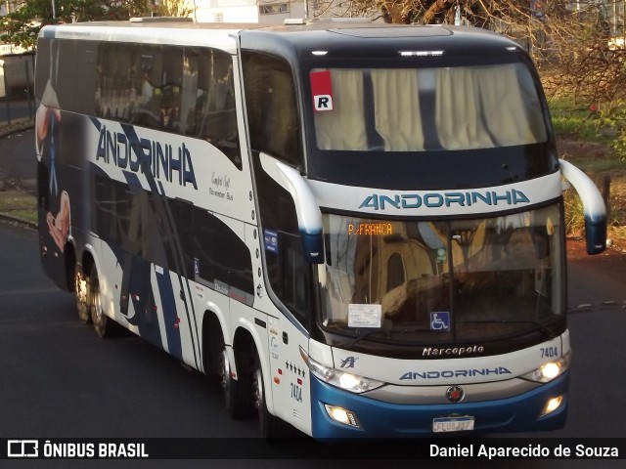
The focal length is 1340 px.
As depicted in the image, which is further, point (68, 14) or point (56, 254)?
point (68, 14)

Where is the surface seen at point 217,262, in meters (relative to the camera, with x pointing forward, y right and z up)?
(13.63, -0.97, -0.28)

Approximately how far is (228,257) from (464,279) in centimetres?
317

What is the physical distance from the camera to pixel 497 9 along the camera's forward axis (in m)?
30.2

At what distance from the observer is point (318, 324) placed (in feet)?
35.9

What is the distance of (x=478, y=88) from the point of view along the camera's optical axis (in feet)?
37.8

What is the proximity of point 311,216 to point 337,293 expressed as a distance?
2.53ft

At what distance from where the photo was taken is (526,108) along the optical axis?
11.6 metres

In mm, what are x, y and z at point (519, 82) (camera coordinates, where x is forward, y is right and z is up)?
(11672, 1798, 1322)

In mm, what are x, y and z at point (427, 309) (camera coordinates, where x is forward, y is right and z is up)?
(10797, 924, -601)

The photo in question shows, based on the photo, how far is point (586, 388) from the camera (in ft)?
48.4

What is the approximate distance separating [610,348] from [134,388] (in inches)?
237

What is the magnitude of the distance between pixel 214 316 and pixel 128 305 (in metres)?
3.24

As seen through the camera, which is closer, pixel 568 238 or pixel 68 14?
pixel 568 238

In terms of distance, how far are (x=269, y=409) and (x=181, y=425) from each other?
163cm

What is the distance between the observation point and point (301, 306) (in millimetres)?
11234

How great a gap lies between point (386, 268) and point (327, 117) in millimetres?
1392

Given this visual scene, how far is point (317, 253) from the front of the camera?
10414mm

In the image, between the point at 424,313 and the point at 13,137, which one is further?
the point at 13,137

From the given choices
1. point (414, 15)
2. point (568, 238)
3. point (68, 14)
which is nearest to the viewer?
point (568, 238)

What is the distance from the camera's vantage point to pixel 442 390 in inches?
425

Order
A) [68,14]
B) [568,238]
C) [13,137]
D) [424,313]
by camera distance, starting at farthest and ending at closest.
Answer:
[68,14] → [13,137] → [568,238] → [424,313]

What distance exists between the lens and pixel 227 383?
537 inches
